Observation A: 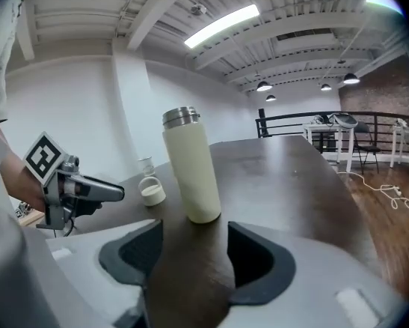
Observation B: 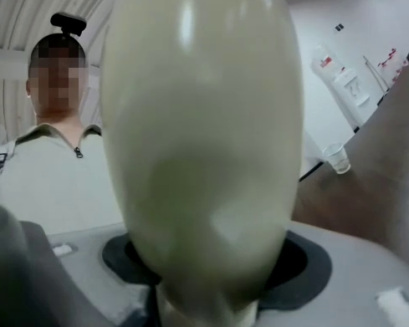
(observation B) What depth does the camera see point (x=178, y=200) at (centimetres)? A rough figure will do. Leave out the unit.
5

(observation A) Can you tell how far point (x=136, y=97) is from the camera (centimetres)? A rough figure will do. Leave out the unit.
134

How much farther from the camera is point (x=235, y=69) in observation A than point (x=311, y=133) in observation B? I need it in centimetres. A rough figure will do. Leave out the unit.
219

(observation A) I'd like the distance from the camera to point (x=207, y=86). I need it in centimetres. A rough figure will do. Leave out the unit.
303

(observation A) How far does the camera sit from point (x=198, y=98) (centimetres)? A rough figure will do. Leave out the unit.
272

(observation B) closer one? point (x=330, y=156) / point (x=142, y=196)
point (x=142, y=196)

